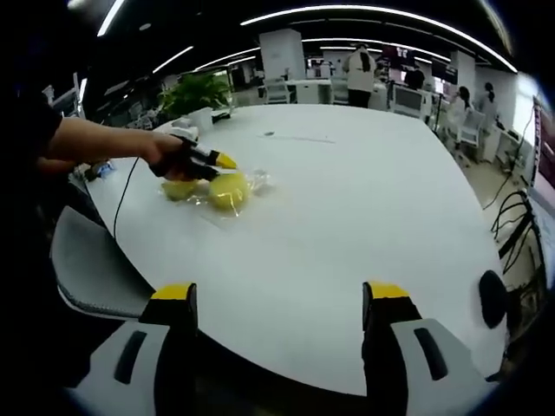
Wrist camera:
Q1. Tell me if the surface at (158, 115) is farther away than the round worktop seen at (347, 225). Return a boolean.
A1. true

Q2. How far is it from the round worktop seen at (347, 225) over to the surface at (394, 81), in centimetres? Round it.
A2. 324 cm

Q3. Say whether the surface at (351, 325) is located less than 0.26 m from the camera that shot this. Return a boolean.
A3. true

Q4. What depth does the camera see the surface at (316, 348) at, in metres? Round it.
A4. 0.15 m

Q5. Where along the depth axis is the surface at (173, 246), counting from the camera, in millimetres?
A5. 292 mm

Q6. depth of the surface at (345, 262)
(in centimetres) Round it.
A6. 23 cm

